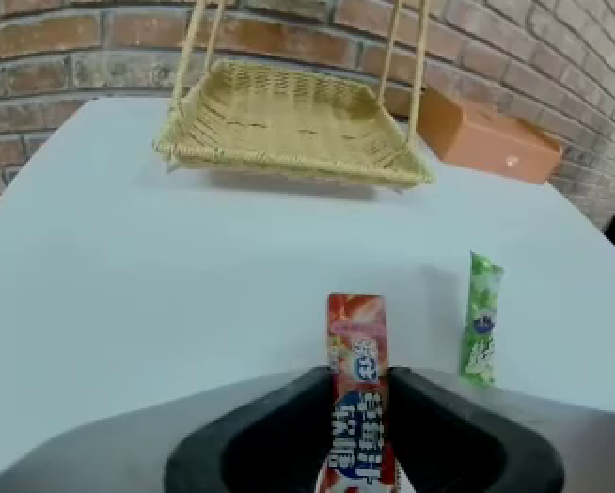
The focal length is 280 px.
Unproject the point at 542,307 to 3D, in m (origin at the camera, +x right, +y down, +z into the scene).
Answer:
(0.212, 0.060, 0.204)

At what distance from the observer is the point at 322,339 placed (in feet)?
0.542

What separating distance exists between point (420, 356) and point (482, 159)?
1.152 ft

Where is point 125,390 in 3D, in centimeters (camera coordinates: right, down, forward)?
(-9.4, 7.3, 12.8)

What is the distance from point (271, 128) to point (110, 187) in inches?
6.76

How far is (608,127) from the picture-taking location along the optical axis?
54.8 centimetres

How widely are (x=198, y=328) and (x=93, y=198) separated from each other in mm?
155

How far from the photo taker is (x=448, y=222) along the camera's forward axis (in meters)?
0.271

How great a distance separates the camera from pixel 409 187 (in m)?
0.233

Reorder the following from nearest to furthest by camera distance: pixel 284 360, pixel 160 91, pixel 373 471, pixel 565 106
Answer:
pixel 373 471, pixel 284 360, pixel 160 91, pixel 565 106

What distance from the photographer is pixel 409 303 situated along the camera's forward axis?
0.192m

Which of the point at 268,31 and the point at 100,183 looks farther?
the point at 268,31

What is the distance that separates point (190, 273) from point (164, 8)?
360 mm

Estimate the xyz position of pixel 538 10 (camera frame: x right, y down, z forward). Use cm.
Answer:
(41.4, -44.7, 32.0)

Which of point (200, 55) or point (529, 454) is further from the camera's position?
point (200, 55)

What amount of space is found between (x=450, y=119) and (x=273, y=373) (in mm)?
397

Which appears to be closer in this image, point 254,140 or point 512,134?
point 254,140

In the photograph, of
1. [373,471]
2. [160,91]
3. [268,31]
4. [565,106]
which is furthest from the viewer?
[565,106]

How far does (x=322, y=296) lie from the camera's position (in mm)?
187

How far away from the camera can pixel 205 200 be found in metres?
0.236

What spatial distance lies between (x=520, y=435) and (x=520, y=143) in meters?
0.460

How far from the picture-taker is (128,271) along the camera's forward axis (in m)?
0.176

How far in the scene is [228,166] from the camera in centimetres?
20.7
